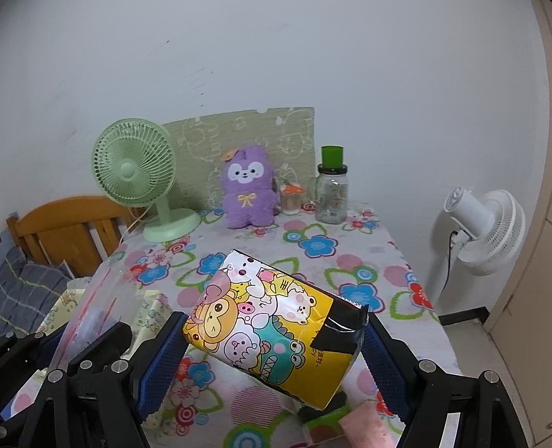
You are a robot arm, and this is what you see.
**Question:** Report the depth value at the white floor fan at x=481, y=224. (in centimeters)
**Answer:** 53.9 cm

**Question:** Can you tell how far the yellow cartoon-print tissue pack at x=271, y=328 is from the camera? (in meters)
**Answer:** 0.094 m

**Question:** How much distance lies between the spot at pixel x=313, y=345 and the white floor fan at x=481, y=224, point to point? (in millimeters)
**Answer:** 738 mm

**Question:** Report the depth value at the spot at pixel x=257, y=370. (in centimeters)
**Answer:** 8.6 cm

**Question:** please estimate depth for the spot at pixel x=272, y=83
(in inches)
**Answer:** 23.1 in

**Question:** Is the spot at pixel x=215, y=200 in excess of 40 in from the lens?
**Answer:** No

